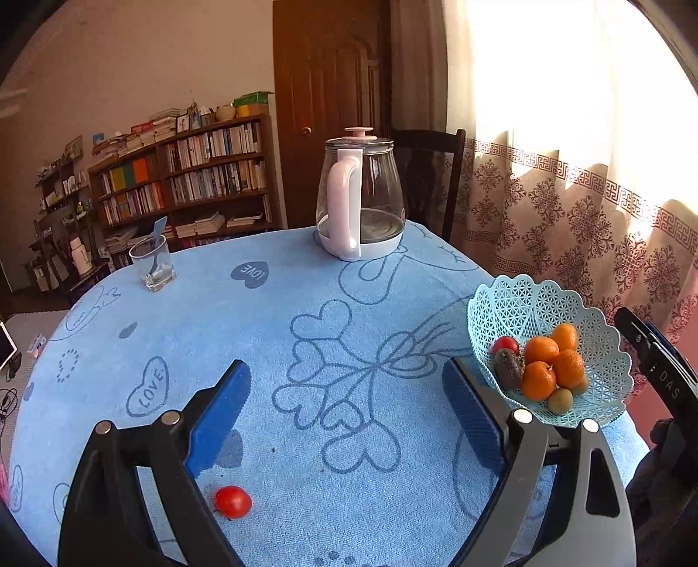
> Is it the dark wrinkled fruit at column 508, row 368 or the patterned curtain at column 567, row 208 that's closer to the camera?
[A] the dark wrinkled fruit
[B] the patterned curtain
[A]
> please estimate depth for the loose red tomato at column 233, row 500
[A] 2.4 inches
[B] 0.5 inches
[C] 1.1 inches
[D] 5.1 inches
[D]
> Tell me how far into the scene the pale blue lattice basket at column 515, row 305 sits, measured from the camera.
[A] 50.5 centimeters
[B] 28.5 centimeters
[B]
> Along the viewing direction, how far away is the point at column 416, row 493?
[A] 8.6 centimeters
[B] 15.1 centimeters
[B]
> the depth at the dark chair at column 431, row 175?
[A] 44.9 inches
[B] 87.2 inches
[A]
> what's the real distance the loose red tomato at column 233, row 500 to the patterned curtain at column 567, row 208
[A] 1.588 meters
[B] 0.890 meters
[B]
